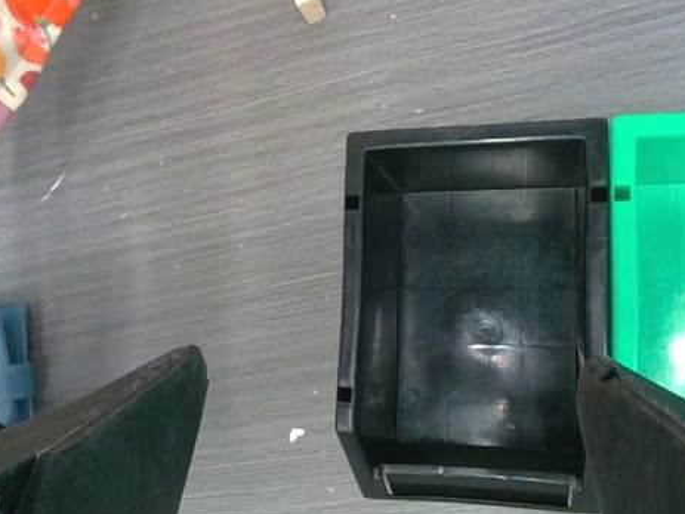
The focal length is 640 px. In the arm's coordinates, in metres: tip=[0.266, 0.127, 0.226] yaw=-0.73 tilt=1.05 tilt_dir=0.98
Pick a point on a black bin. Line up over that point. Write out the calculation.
Black bin: at (475, 218)
Spot straight below the gripper: (489, 383)
Gap right in the image ≈ -0.004 m
Gap up in the image ≈ 0.093 m
Image right, in the arm's axes = (cos(yaw), sin(yaw)) = (cos(-0.73), sin(-0.73)) = (0.745, -0.667)
Image up, in the arm's axes = (-sin(yaw), cos(yaw)) = (0.667, 0.745)
Move = gap right × image right + gap up × image up = -0.004 × (0.745, -0.667) + 0.093 × (0.667, 0.745) = (0.059, 0.072) m
Goal = tip + move = (0.266, 0.127) + (0.059, 0.072) = (0.325, 0.199) m
Length of the move = √(0.059² + 0.072²) = 0.093 m
Lined up before the move (within 0.02 m)? 0.093 ≥ 0.02, so no
